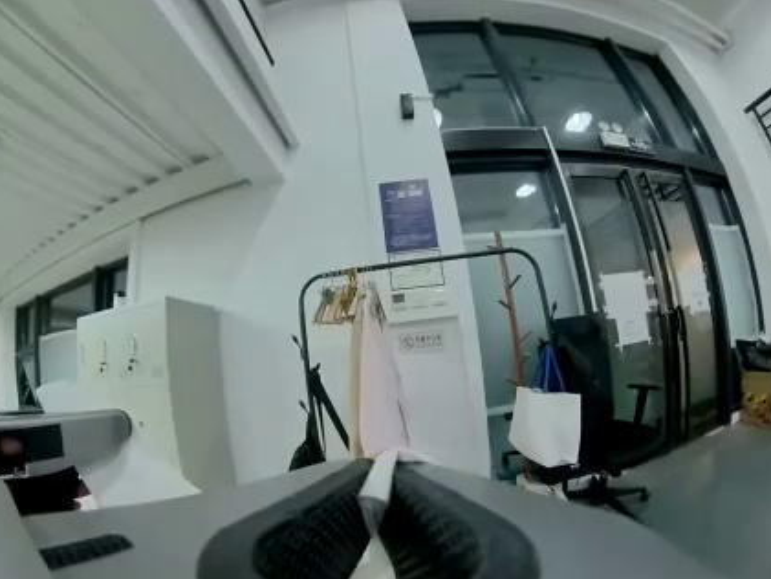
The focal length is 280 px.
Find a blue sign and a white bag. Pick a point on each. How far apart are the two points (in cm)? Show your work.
Blue sign: at (409, 217), depth ≈ 156.2 cm
White bag: at (546, 422), depth ≈ 95.6 cm
Gap in the image plane ≈ 112.1 cm
Depth gap = 156.2 - 95.6 = 60.6 cm
Straight-line distance = √(gap in the image plane² + depth gap²) = √(112.1² + 60.6²) = 127.4 cm
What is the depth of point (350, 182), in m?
1.63
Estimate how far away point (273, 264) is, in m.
1.64
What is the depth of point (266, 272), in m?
1.64
